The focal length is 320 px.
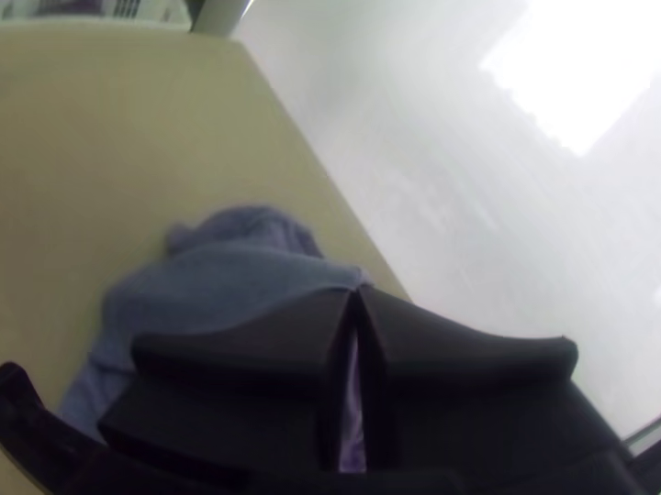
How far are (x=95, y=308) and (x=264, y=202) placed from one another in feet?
0.741

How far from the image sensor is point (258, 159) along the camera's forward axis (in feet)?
1.307

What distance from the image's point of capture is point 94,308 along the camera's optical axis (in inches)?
7.54

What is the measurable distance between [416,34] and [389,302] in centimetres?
53.0

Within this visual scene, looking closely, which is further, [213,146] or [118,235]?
[213,146]

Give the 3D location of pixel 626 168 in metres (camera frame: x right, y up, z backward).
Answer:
(0.380, 0.089, -0.261)

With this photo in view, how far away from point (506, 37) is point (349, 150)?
1.156ft

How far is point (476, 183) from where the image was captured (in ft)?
1.386

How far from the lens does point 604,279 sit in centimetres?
30.7

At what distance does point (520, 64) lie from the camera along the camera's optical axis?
1.083ft

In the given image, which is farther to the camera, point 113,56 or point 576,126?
point 113,56

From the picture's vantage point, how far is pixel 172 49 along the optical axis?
0.434 meters

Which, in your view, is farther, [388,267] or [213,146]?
[388,267]

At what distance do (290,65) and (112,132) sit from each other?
0.510m

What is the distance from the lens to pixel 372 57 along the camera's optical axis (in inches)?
19.76

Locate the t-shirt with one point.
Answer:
(214,279)

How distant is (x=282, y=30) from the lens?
668 mm

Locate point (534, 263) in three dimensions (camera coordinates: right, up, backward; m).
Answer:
(0.287, -0.031, -0.380)
